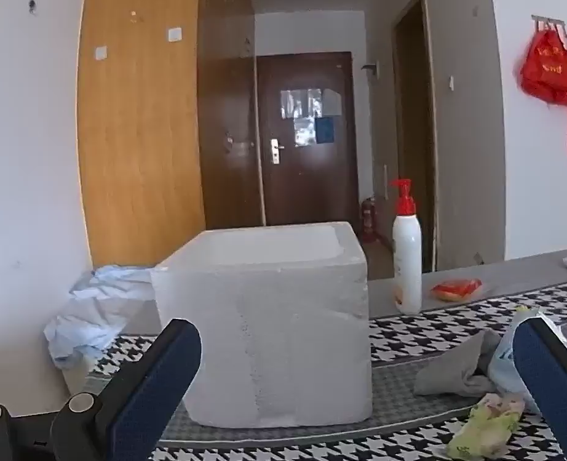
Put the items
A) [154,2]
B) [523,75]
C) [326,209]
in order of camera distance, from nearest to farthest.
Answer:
[523,75] → [154,2] → [326,209]

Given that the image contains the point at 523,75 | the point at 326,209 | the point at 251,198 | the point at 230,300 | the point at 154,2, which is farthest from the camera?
the point at 326,209

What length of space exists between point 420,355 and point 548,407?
14.70 inches

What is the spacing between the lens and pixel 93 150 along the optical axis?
149.9 centimetres

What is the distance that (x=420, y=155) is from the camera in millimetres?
2811

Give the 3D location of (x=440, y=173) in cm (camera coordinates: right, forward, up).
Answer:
(92.9, 210.7, 33.7)

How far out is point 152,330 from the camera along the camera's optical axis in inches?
22.13

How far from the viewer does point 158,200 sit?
1539mm

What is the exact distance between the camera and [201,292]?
0.298 meters

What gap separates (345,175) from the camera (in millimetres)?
3984

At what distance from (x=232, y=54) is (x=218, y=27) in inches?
21.22

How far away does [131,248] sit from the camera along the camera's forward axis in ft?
5.203

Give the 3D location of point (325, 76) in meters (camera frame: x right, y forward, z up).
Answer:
(0.401, 3.779, 1.631)

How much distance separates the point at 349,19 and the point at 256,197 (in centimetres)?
220.4

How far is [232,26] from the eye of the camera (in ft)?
7.345

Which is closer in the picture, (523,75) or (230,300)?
(230,300)

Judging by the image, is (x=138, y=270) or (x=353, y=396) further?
(x=138, y=270)

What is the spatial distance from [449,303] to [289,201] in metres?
3.532

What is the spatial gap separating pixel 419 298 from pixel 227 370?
0.326 m

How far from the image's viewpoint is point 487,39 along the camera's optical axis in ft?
4.377

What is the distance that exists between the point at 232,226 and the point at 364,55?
2671mm

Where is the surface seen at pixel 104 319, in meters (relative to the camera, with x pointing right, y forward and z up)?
(-0.627, 1.180, -0.303)

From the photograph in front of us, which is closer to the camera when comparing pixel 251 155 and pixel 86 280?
pixel 86 280
